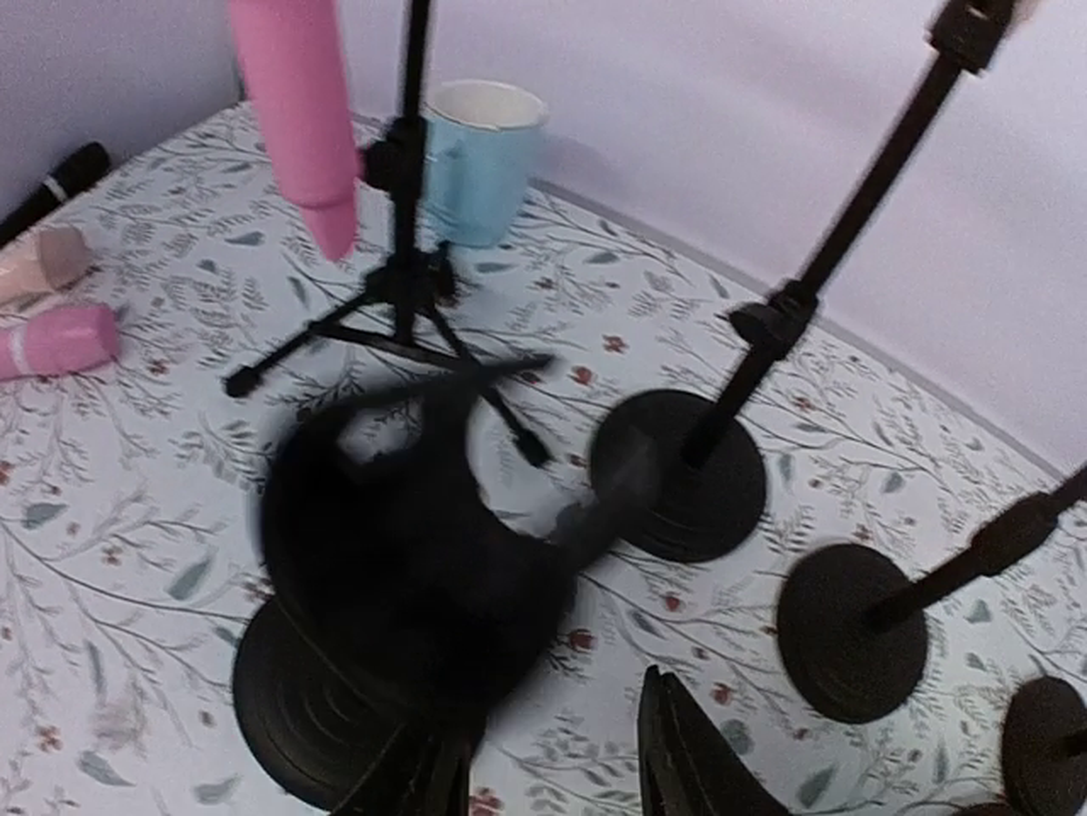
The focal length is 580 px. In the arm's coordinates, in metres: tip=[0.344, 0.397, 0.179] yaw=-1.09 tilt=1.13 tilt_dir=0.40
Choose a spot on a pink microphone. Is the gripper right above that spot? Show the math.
Pink microphone: pixel (289, 38)
Spot straight below the gripper: (487, 761)
Error right in the picture ~ -0.082 m
Error up in the picture ~ 0.143 m
Picture right, in the arm's axes = (cos(yaw), sin(yaw)) = (cos(-1.09), sin(-1.09)) = (0.462, -0.887)
Picture up, in the arm's axes = (-sin(yaw), cos(yaw)) = (0.887, 0.462)
Move = error right * picture right + error up * picture up = -0.082 * (0.462, -0.887) + 0.143 * (0.887, 0.462) = (0.089, 0.139) m
New position = tip + move = (0.344, 0.397) + (0.089, 0.139) = (0.433, 0.536) m
Distance to move = sqrt(0.089**2 + 0.139**2) = 0.165 m
Lined up (within 0.02 m)? 0.165 >= 0.02, so no
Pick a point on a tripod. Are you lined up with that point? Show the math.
Tripod: pixel (413, 279)
Spot straight below the gripper: (487, 761)
Error right in the picture ~ -0.054 m
Error up in the picture ~ 0.214 m
Picture right, in the arm's axes = (cos(yaw), sin(yaw)) = (cos(-1.09), sin(-1.09)) = (0.462, -0.887)
Picture up, in the arm's axes = (-sin(yaw), cos(yaw)) = (0.887, 0.462)
Move = error right * picture right + error up * picture up = -0.054 * (0.462, -0.887) + 0.214 * (0.887, 0.462) = (0.165, 0.147) m
New position = tip + move = (0.344, 0.397) + (0.165, 0.147) = (0.509, 0.544) m
Distance to move = sqrt(0.165**2 + 0.147**2) = 0.221 m
Lined up (within 0.02 m)? 0.221 >= 0.02, so no
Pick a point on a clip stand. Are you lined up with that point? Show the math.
Clip stand: pixel (710, 505)
Spot straight below the gripper: (487, 761)
Error right in the picture ~ 0.116 m
Error up in the picture ~ 0.131 m
Picture right, in the arm's axes = (cos(yaw), sin(yaw)) = (cos(-1.09), sin(-1.09)) = (0.462, -0.887)
Picture up, in the arm's axes = (-sin(yaw), cos(yaw)) = (0.887, 0.462)
Move = error right * picture right + error up * picture up = 0.116 * (0.462, -0.887) + 0.131 * (0.887, 0.462) = (0.170, -0.042) m
New position = tip + move = (0.344, 0.397) + (0.170, -0.042) = (0.514, 0.355) m
Distance to move = sqrt(0.170**2 + (-0.042)**2) = 0.175 m
Lined up (within 0.02 m)? 0.175 >= 0.02, so no
